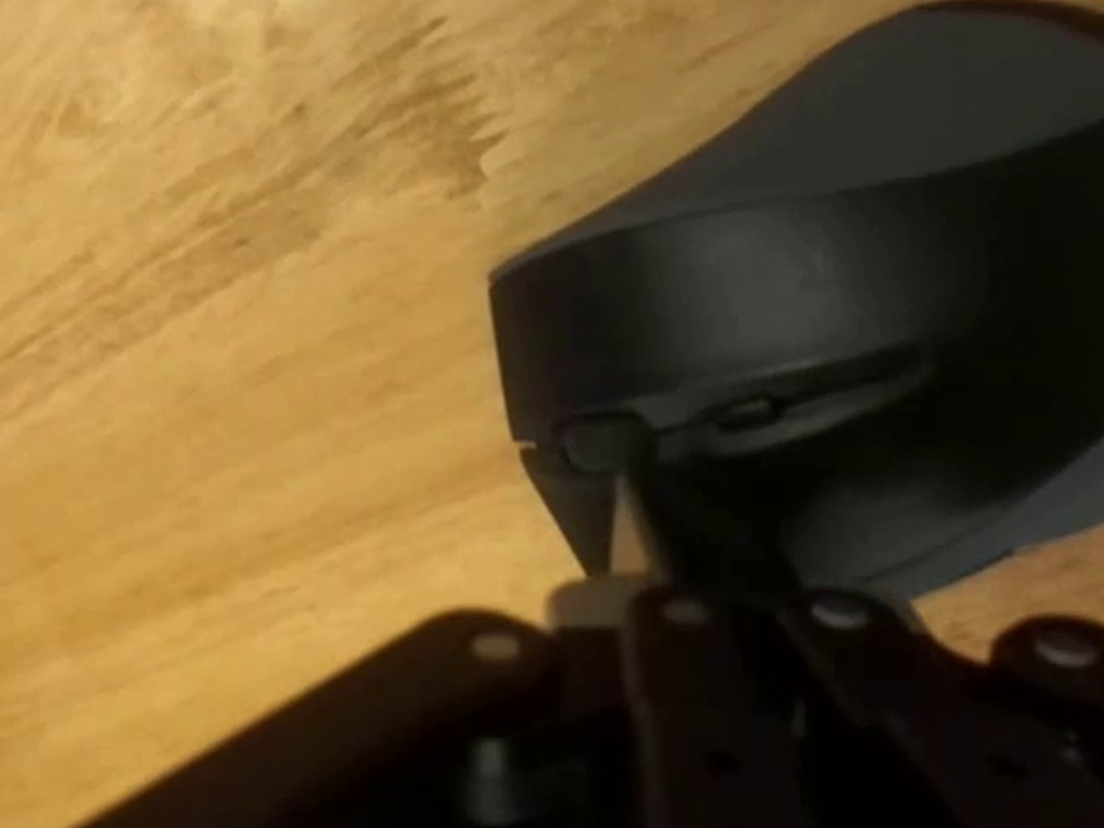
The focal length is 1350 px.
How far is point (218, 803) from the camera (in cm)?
9.9
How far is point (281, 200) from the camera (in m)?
0.219
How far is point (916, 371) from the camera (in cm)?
15.9
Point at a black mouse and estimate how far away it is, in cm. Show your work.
Position in the image: (909, 327)
Endpoints: (769, 95), (1059, 536)
Apparent size = sqrt((1059 - 769)**2 + (536 - 95)**2) = 528 px
Actual size ~ 6.6 cm
Depth = focal length * actual size / apparent size = 1350 * 6.6 / 528 = 16.9 cm
